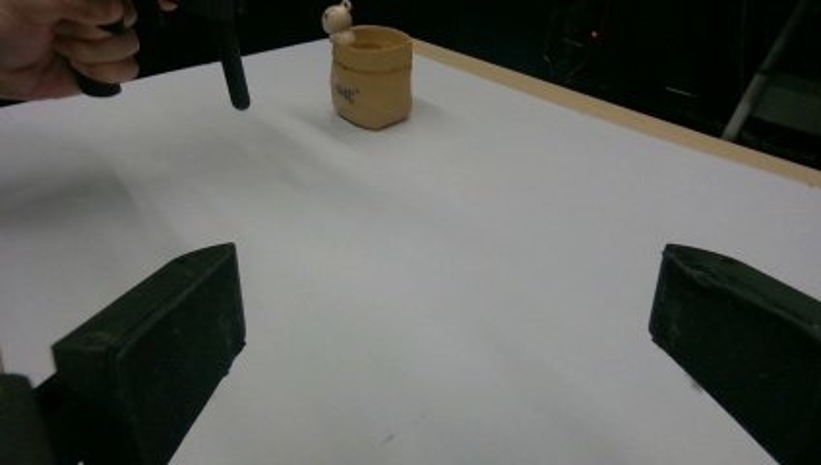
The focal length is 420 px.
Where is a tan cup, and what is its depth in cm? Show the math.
Position in the image: (372, 62)
Opposite edges: (332, 77), (409, 77)
Apparent span = 409 − 332 = 77 px
Real span ≈ 7.4 cm
Distance from the camera = focal length × real span ÷ apparent span = 420 × 7.4 ÷ 77 = 40.4 cm
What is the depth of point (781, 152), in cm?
157.1
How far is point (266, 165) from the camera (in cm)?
35.9
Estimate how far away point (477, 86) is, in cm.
50.2
